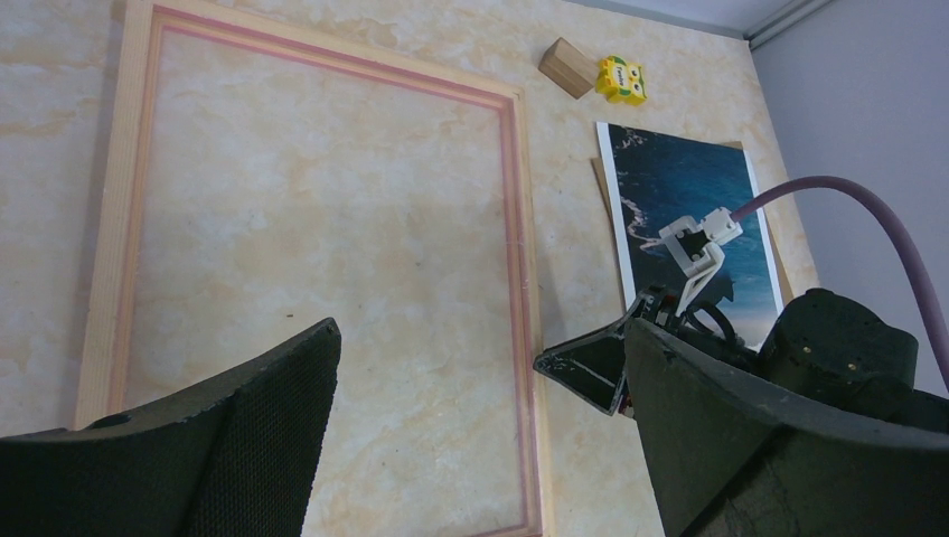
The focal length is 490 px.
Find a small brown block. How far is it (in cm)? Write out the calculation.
Location: (567, 67)
Opposite edges: (546, 50), (592, 86)
Apparent size = √((592 - 546)² + (86 - 50)²) = 58 px
True size ≈ 6.5 cm
Depth = focal length × true size / apparent size = 490 × 6.5 / 58 = 54.9 cm
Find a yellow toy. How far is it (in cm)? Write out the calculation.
Location: (621, 84)
Opposite edges: (619, 102), (624, 61)
Apparent size = √((624 - 619)² + (102 - 61)²) = 41 px
True size ≈ 5.2 cm
Depth = focal length × true size / apparent size = 490 × 5.2 / 41 = 62.1 cm
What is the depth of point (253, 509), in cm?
9.2
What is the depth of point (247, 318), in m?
0.349
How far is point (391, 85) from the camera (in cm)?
44.7
